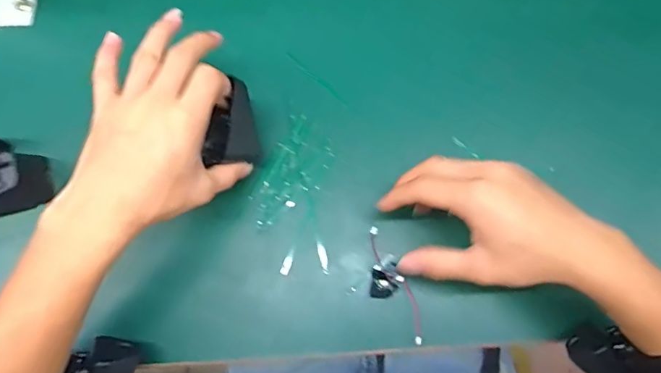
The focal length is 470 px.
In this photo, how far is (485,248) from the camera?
301 mm

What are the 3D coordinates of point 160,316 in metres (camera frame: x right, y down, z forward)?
(-0.140, 0.109, 0.410)

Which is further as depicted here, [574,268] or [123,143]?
[123,143]

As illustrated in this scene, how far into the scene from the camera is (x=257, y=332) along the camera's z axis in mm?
410

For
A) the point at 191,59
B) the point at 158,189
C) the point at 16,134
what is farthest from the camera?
the point at 16,134

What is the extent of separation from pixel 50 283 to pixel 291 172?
0.199 m

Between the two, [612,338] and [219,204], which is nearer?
[612,338]

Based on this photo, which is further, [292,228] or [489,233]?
[292,228]

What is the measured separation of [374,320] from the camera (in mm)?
395

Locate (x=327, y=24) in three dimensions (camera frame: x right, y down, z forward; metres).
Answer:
(-0.001, -0.155, 0.457)

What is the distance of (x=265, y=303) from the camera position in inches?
16.38

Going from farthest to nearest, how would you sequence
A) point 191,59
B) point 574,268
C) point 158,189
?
point 191,59 → point 158,189 → point 574,268

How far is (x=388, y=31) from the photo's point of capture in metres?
0.459

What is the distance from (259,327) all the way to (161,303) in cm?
8.4

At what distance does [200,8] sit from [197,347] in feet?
1.010

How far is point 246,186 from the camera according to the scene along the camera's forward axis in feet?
1.420

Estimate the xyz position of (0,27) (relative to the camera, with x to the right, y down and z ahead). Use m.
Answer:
(-0.309, -0.150, 0.478)

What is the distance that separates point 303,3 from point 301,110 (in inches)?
4.19

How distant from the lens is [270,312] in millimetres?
414

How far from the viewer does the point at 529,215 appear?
0.281 metres

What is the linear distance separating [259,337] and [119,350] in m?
0.105

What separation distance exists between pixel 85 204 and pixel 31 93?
21.9 centimetres

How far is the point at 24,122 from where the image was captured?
0.463m
